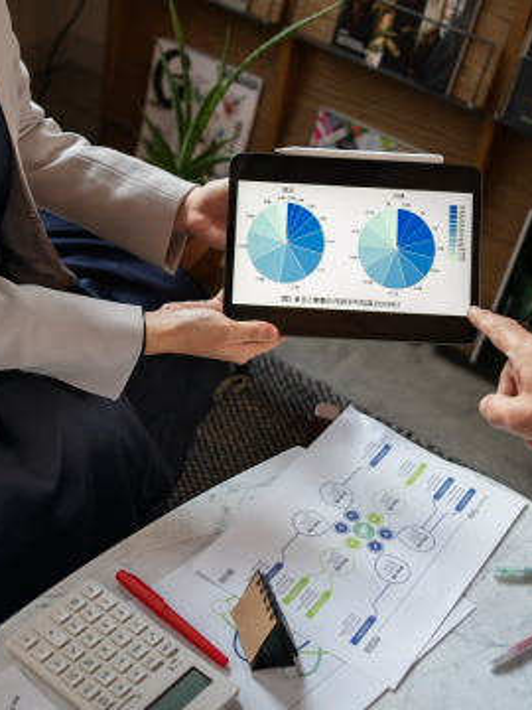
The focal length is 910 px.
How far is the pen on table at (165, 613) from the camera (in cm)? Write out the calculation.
Endpoints: (118, 571), (226, 666)
Actual span ≈ 16.2 cm
Span in the image = √((226 − 118)² + (666 − 571)²) = 144 px
Depth = focal length × actual span / span in the image = 910 × 16.2 / 144 = 102.4 cm
